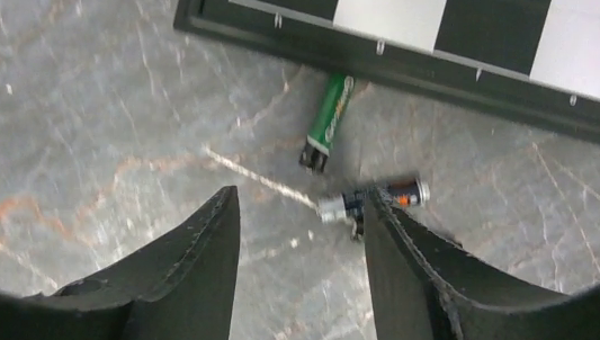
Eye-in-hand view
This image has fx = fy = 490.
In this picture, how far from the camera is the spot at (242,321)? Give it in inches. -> Its depth is about 7.7 inches.
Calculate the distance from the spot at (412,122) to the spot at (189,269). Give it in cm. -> roughly 12.3 centimetres
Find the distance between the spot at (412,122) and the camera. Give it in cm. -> The depth is 18.7 centimetres.
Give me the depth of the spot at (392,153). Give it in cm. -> It's about 18.9 centimetres away.
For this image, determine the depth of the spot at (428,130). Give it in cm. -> Close to 18.8 centimetres.
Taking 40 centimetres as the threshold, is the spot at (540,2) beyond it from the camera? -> Nope.
